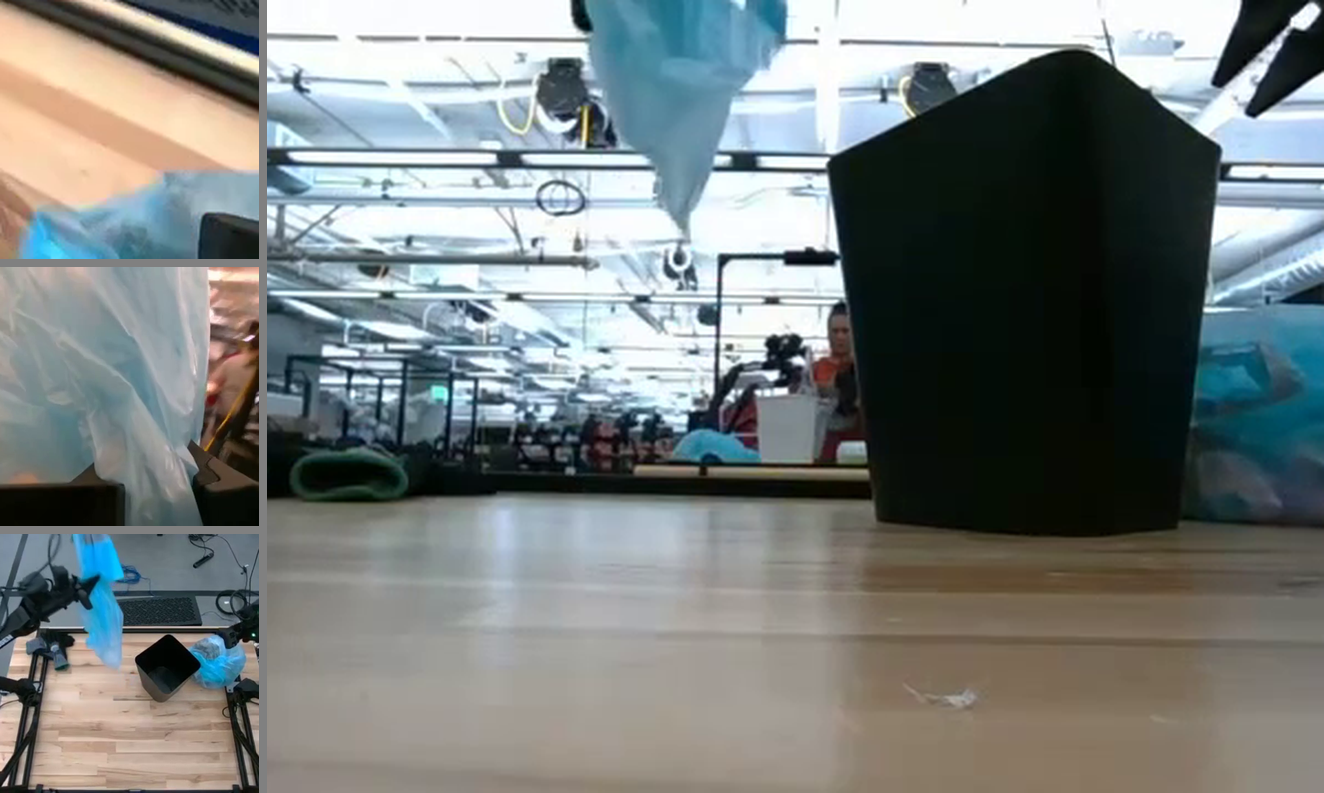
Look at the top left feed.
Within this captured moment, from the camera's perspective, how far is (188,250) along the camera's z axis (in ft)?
1.14

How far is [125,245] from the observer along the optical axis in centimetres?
36.7

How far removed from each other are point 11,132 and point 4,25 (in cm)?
10.9

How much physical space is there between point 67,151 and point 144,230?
0.12 metres

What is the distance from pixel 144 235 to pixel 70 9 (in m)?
0.23

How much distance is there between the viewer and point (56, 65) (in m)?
0.50

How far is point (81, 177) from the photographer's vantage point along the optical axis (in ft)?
1.49

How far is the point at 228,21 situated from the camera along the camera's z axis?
2.391 ft

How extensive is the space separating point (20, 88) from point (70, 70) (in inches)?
1.84

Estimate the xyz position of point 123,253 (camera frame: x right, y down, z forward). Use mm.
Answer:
(-5, 78, 365)

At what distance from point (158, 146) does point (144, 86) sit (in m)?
0.05

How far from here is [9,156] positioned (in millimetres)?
464

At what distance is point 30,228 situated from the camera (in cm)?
31.1

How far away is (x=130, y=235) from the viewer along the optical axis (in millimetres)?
370

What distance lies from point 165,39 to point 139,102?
0.193 ft

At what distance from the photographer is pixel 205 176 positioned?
371 millimetres

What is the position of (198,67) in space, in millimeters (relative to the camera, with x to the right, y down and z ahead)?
(53, -50, 478)

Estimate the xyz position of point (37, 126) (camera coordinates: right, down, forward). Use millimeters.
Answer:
(-78, -2, 473)
